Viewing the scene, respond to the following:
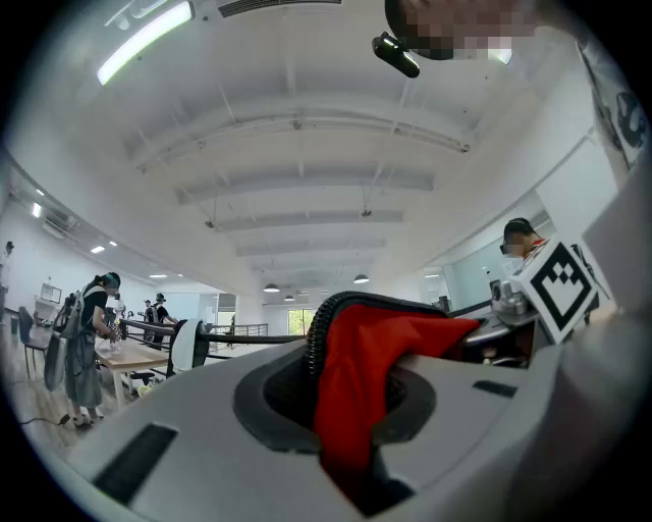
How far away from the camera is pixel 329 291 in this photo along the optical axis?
7878mm

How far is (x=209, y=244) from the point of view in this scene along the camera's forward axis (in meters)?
3.86

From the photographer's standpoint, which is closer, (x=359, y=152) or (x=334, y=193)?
(x=359, y=152)

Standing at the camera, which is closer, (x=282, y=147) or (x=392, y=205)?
(x=282, y=147)

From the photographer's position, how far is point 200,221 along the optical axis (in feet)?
10.82

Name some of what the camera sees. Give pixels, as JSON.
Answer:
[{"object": "red fabric", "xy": [357, 388]}, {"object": "black ribbed band", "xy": [324, 319]}]

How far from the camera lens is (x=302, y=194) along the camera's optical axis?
328.2 centimetres

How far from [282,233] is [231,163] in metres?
2.71

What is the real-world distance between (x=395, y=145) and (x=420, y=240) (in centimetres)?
257.0

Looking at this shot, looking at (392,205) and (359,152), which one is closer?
(359,152)

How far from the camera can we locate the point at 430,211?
10.592 ft

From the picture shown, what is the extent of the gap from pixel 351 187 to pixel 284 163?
55.13 inches

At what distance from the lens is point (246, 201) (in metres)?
3.26

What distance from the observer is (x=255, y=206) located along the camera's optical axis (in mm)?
3490

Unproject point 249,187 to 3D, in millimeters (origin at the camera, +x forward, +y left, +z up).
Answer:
(2699, 1568, 1468)

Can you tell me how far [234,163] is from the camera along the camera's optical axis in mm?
2243

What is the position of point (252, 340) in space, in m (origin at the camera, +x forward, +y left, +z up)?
(1.328, 0.746, -0.782)

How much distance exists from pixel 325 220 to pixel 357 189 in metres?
1.27
